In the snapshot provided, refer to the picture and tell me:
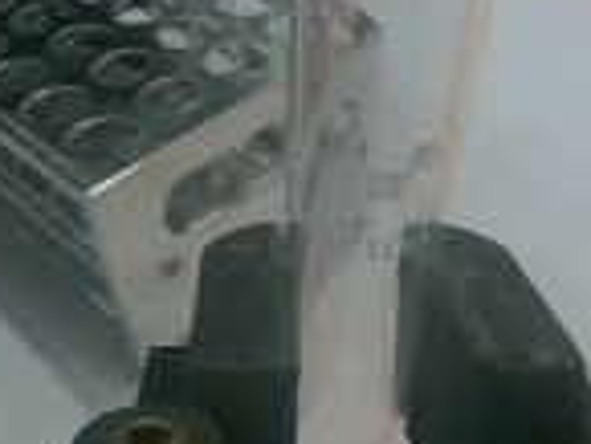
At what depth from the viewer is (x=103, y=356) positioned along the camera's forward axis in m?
0.273

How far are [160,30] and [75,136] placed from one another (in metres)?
0.051

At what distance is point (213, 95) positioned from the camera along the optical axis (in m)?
0.242

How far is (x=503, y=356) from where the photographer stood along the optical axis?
0.250ft

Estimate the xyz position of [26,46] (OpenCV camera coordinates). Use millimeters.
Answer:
(-81, -52, 270)

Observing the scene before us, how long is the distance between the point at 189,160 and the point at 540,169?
0.469 feet

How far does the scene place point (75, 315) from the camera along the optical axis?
0.944 ft

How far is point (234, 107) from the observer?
237 millimetres

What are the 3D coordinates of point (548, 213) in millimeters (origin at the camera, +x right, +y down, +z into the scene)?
(85, -2, 300)

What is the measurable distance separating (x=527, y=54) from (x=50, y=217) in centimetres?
21.4

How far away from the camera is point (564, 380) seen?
7.6 centimetres

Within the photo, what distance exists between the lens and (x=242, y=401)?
7.7cm

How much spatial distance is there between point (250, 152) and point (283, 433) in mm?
179

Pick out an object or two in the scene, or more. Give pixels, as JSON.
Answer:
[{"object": "glass tube", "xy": [381, 164]}]

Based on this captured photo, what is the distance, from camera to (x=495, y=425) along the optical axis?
76 millimetres

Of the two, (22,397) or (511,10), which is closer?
(22,397)

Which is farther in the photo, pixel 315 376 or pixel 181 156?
pixel 181 156
